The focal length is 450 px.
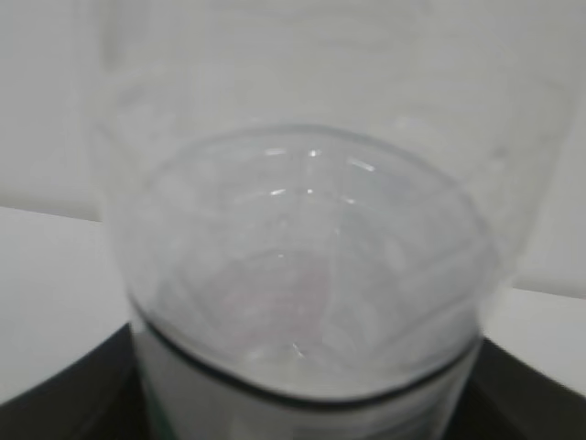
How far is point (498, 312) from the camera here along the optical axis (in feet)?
1.149

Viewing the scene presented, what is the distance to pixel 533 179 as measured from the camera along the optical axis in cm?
34.6

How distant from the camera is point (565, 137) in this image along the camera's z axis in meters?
0.326

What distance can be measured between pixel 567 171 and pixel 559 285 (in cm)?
10.8

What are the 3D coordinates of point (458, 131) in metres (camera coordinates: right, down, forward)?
(0.125, -0.055, 0.345)

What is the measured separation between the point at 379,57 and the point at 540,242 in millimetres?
202

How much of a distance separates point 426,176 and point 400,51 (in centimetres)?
9.4

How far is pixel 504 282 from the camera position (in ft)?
1.248

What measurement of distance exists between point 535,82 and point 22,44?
0.378 metres

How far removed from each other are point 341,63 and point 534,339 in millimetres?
243

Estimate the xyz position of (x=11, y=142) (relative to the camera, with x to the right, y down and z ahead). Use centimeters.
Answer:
(-24.9, -5.3, 39.7)

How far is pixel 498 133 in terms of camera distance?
1.105ft

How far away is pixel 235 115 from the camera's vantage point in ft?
1.098

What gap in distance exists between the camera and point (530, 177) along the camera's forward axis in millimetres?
346

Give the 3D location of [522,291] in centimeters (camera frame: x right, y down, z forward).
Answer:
(18.8, 7.3, 37.5)

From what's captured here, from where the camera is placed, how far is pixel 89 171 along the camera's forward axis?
1.314ft

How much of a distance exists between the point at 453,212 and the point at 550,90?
0.106 metres

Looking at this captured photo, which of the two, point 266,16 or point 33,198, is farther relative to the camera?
point 33,198

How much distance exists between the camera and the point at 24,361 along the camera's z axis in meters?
0.273
